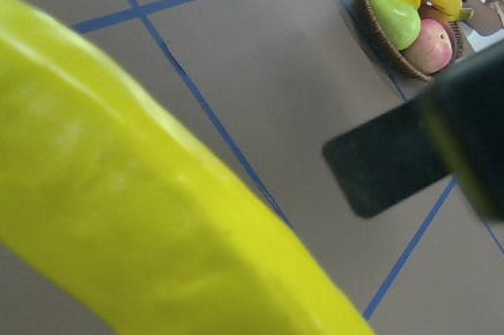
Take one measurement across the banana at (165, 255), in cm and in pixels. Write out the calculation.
Real size ~ 3.6 cm
Endpoints: (104, 317), (240, 180)
Size in the image = sqrt((240 - 104)**2 + (317 - 180)**2) = 193 px
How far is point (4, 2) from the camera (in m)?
0.111
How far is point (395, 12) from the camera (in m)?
0.913
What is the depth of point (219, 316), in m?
0.111
